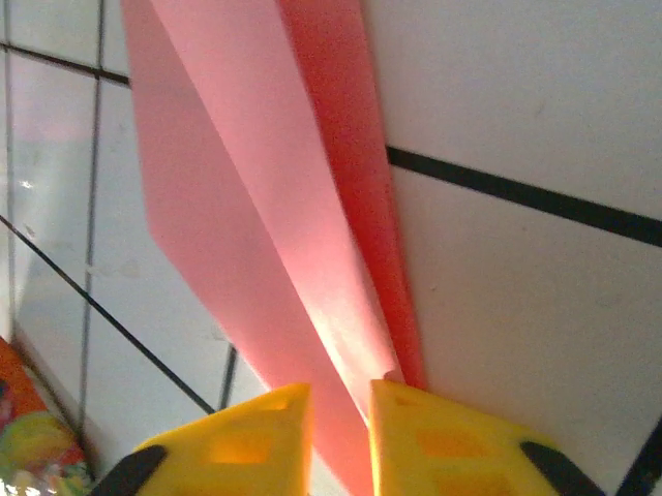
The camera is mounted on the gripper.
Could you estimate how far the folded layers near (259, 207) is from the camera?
4.5 in.
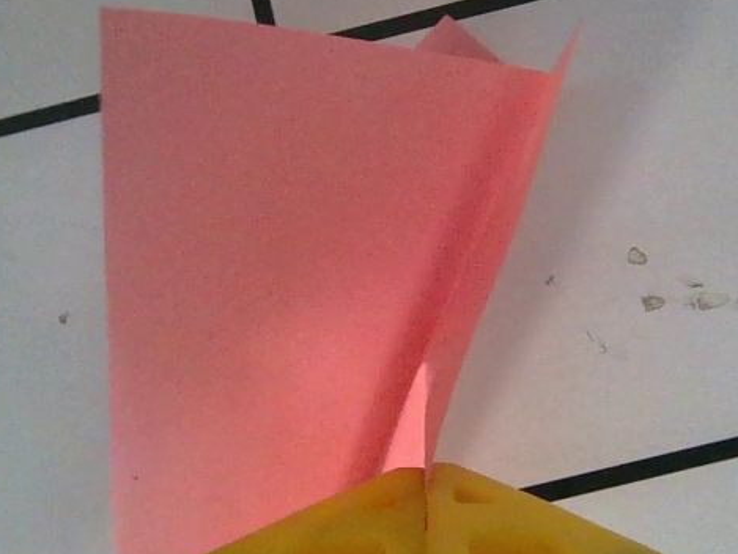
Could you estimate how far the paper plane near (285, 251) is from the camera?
5.0 in.
